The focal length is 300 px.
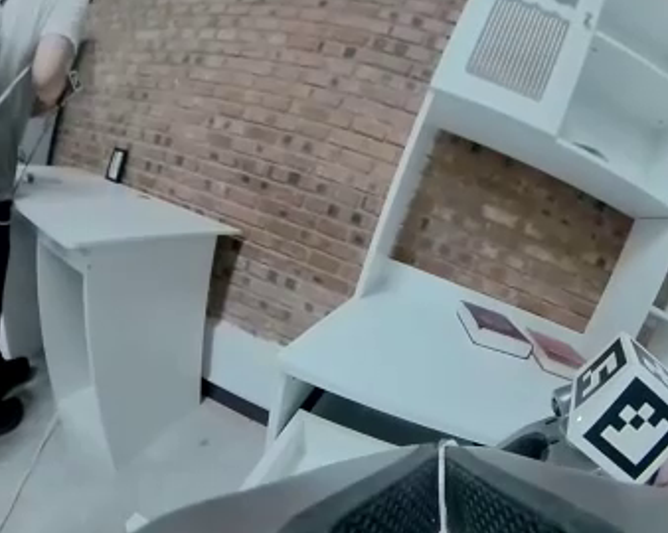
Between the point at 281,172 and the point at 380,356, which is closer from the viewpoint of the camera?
the point at 380,356

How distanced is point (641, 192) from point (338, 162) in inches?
35.15

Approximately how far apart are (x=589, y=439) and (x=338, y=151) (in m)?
1.022

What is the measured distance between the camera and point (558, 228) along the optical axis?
2.538 ft

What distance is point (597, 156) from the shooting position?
1.752 feet

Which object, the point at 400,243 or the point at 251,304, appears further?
the point at 251,304

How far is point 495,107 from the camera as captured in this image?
0.544m

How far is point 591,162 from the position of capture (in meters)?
0.497

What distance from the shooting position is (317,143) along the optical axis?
3.360 feet

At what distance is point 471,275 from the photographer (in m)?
0.890

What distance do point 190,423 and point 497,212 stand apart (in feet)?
4.545

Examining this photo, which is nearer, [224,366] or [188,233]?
[188,233]

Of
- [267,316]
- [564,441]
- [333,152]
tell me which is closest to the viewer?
[564,441]

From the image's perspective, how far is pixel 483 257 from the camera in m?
0.871

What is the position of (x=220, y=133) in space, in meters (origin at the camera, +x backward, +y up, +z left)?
(-1.148, 0.498, 0.445)

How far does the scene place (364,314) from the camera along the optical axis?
622 mm

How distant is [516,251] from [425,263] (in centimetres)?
30.3

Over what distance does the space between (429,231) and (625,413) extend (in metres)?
0.853

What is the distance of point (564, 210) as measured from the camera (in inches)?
29.93

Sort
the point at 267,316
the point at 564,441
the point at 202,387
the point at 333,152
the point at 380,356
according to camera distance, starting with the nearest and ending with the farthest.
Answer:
the point at 564,441, the point at 380,356, the point at 333,152, the point at 267,316, the point at 202,387

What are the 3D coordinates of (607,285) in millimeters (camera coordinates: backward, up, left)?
(-660, -38, -823)

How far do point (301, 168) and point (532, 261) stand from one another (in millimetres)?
837

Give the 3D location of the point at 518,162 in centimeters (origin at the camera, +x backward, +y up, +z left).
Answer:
(-79.7, 34.7, -55.1)
